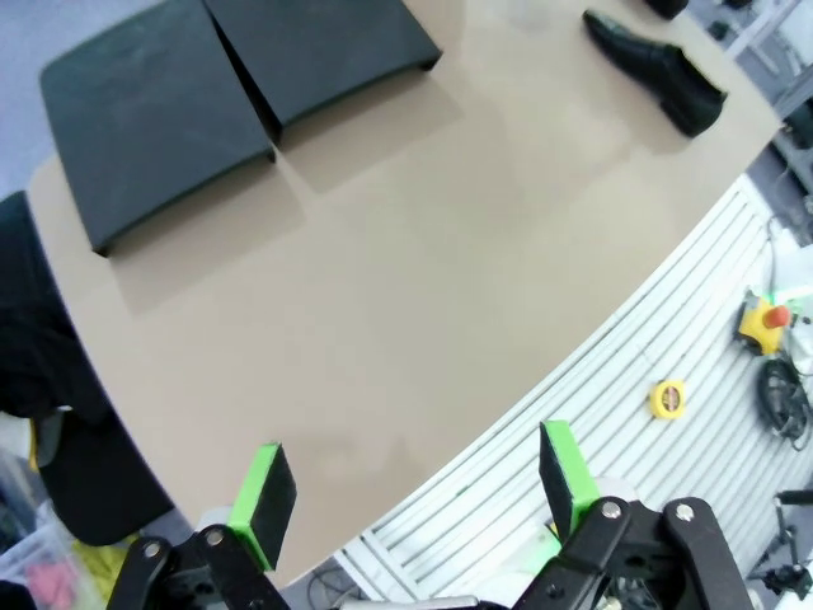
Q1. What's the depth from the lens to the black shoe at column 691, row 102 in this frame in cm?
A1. Maybe 53.0 cm.

